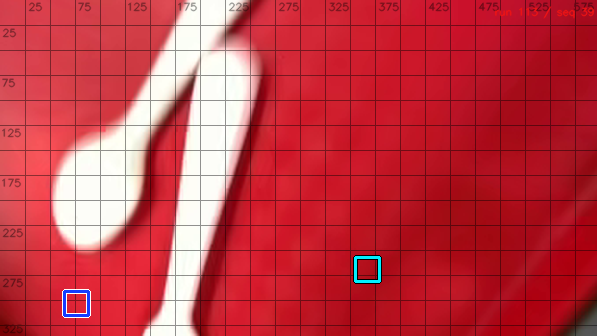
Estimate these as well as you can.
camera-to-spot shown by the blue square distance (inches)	9
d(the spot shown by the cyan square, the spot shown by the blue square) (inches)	5
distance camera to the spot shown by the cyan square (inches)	8
